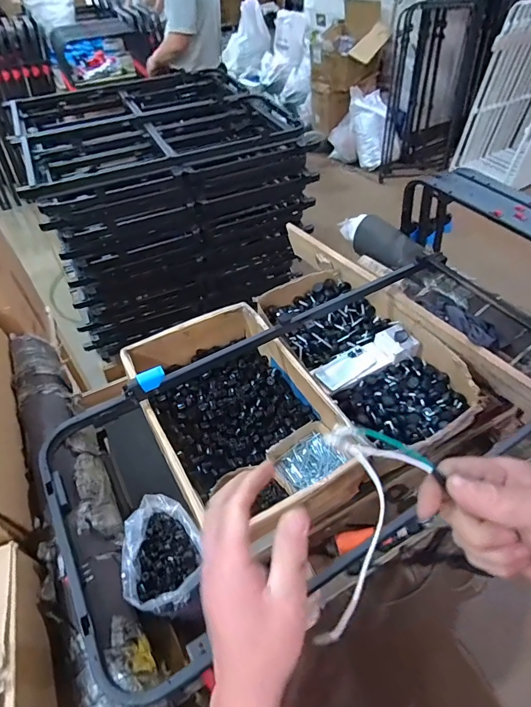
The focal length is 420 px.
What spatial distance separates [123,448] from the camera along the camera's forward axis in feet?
3.428

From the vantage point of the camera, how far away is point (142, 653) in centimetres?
60.7

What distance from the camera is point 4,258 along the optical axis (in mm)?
1063

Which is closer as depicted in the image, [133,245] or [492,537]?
[492,537]

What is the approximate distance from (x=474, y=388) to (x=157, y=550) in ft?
2.382

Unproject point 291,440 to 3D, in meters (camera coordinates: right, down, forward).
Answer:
(0.057, 0.192, 0.910)

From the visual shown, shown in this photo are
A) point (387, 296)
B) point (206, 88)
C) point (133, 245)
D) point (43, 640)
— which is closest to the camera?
point (43, 640)

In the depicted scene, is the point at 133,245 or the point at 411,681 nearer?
the point at 411,681

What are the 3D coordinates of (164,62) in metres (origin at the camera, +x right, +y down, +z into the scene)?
(-0.560, -1.608, 2.290)

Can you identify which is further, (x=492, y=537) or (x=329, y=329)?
(x=329, y=329)

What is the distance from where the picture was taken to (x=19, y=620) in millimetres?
570

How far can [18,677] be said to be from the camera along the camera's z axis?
52.7 cm

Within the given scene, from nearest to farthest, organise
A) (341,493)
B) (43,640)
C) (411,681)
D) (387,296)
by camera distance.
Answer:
(43,640) < (341,493) < (387,296) < (411,681)

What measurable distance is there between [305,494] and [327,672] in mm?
814

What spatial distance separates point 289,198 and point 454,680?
6.172 feet

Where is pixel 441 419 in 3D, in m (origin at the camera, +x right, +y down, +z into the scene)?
(0.394, 0.147, 0.928)

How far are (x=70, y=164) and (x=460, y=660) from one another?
2.310 meters

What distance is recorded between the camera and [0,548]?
626mm

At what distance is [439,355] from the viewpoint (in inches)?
39.97

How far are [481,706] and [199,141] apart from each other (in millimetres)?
2665

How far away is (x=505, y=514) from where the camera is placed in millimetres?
303

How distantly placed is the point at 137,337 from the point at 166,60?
1.565 meters

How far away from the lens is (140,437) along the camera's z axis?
3.349 feet
